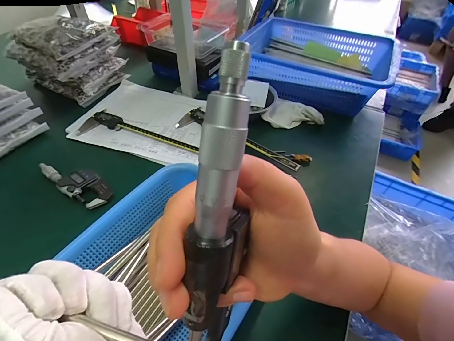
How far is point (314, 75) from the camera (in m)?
0.56
